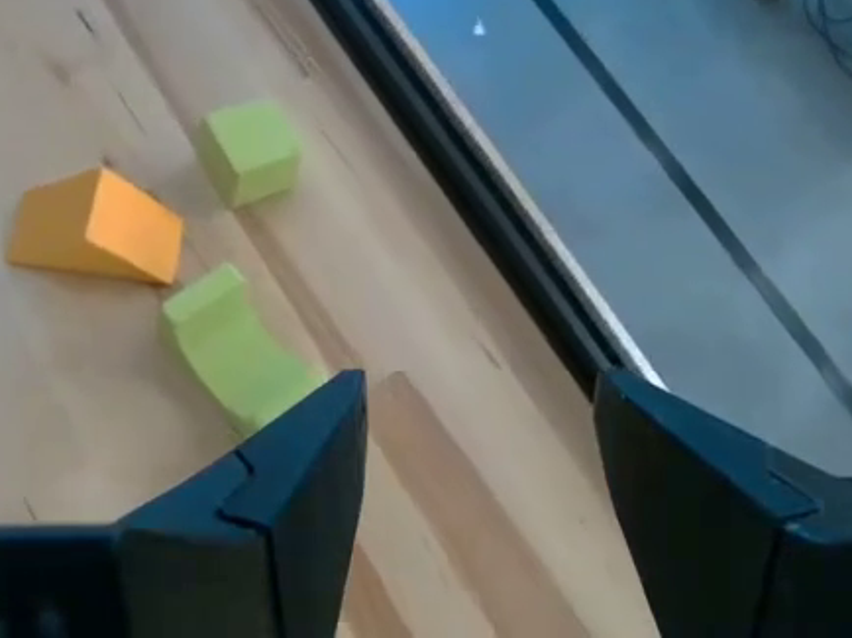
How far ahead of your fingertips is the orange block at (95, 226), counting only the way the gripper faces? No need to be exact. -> Still 11cm.
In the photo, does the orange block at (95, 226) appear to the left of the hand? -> yes
